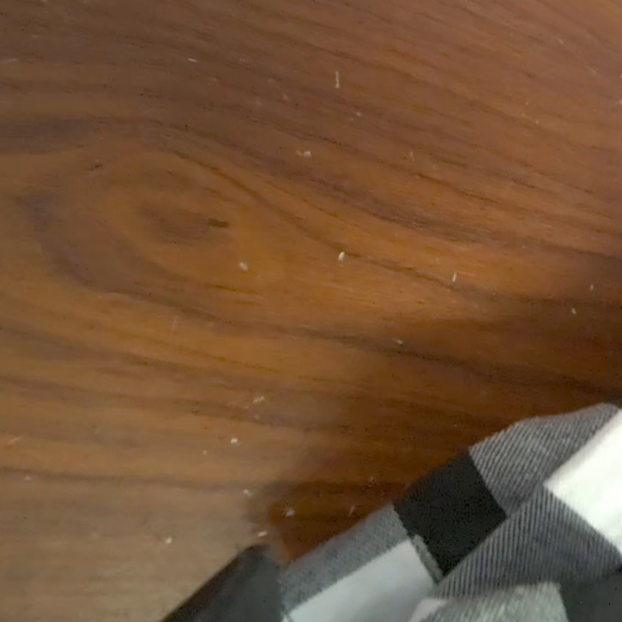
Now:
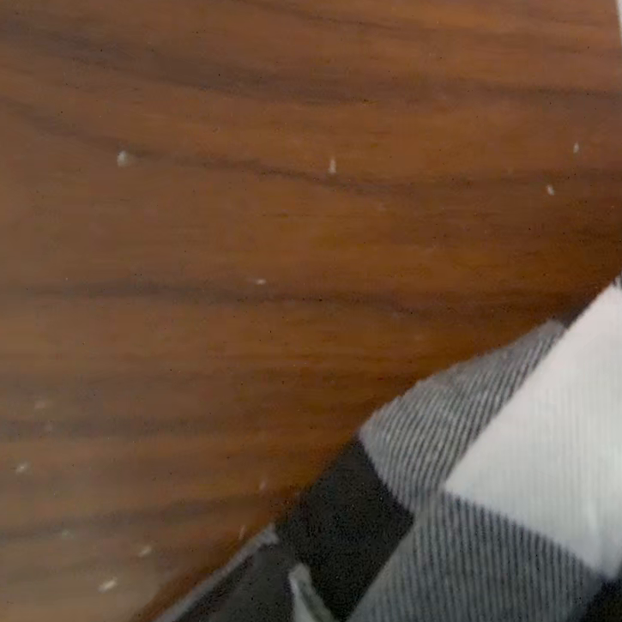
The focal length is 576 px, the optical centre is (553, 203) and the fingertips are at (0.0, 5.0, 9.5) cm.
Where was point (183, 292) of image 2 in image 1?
[355, 341]
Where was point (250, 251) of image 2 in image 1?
[398, 322]
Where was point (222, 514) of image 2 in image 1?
[343, 495]
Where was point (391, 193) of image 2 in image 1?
[483, 299]
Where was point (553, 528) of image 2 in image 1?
[603, 527]
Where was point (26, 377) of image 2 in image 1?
[254, 381]
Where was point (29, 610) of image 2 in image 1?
[211, 542]
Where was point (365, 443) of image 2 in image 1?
[475, 459]
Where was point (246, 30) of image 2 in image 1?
[424, 194]
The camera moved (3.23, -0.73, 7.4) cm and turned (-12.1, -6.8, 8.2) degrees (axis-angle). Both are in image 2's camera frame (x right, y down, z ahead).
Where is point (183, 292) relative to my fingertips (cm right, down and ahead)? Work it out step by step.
In image 1: (355, 341)
Lens distortion: small
Without the rotation = (355, 341) rotated by (12.1, 6.8, -8.2) degrees = (445, 235)
Disparity in x = 445 - 183 = 262 px
Pixels from centre = 445 - 553 = -108 px
Depth = (focal length * move right - pixels from centre * move ahead) / disparity = (576 * 3.23 - (-108) * 7.4) / 262 = (1860.48 - (-799.2)) / 262 = 2659.68 / 262 = 10.2 cm
Right of the camera = (x - centre x) * depth / focal length = (183 - 553) * 10.2 / 576 = -6.6 cm
Down from the camera = (y - centre y) * depth / focal length = (292 - 203) * 10.2 / 576 = 1.6 cm
Offset = (right, down, depth) - fingertips = (-6.6, 1.6, 10.2) - (0.0, 5.0, 9.5) = (-6.6, -3.4, 0.7) cm
Would closing now pinch that exact spot? no
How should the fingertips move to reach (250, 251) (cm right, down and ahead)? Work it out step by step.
In image 1: (398, 322)
Lens distortion: small
Without the rotation = (398, 322) rotated by (12.1, 6.8, -8.2) degrees = (481, 213)
Disparity in x = 481 - 250 = 231 px
Pixels from centre = 481 - 553 = -72 px
Depth = (focal length * move right - pixels from centre * move ahead) / disparity = (576 * 3.23 - (-72) * 7.4) / 231 = (1860.48 - (-532.8)) / 231 = 2393.28 / 231 = 10.4 cm
Right of the camera = (x - centre x) * depth / focal length = (250 - 553) * 10.4 / 576 = -5.5 cm
Down from the camera = (y - centre y) * depth / focal length = (251 - 203) * 10.4 / 576 = 0.9 cm
Offset = (right, down, depth) - fingertips = (-5.5, 0.9, 10.4) - (0.0, 5.0, 9.5) = (-5.5, -4.1, 0.9) cm
Would closing now pinch that exact spot? no
